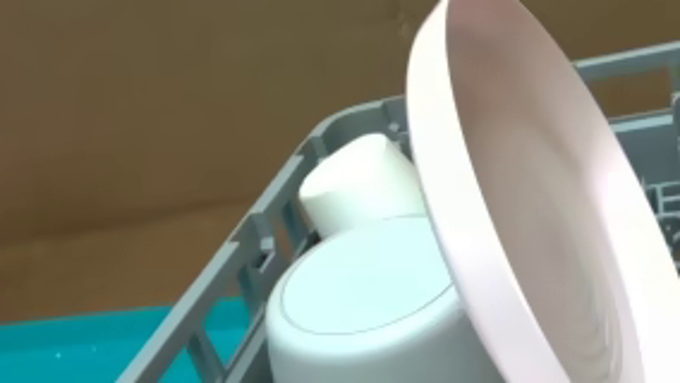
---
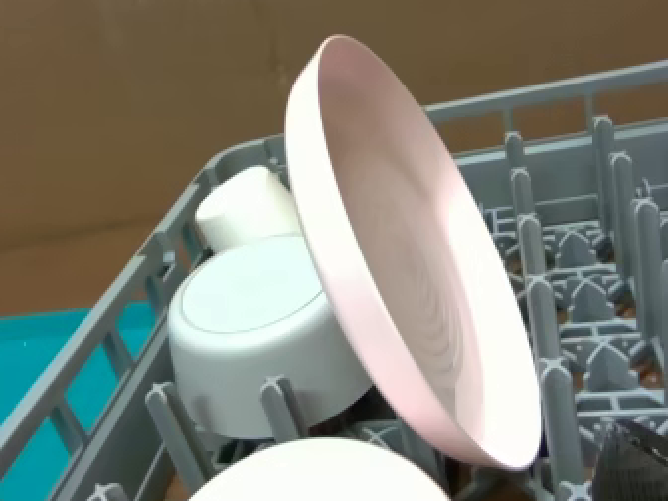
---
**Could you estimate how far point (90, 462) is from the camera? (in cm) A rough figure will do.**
29

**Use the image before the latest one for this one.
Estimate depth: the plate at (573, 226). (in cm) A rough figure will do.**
31

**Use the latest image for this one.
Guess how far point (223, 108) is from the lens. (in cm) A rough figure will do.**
61

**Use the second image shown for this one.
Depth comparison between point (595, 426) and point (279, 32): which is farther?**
point (279, 32)

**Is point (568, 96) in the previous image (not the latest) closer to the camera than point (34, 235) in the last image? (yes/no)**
Yes

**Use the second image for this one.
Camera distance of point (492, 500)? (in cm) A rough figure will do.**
29

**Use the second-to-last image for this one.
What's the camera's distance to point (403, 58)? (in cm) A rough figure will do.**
61

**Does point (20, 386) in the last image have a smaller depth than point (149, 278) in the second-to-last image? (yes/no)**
Yes

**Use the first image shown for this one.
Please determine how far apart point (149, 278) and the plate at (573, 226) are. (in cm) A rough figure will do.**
40

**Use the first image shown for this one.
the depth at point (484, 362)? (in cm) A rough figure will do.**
29

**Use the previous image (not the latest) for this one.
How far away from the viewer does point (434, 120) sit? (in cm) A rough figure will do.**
20

